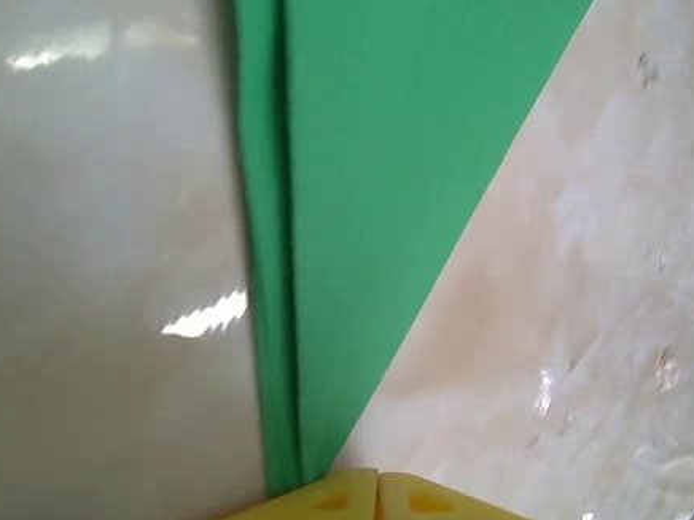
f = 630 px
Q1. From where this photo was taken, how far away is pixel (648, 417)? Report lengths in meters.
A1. 0.186 meters

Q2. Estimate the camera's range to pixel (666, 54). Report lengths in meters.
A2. 0.142 meters

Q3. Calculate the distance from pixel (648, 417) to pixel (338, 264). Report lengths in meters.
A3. 0.148 meters

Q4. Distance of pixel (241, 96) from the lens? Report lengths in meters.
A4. 0.067 meters

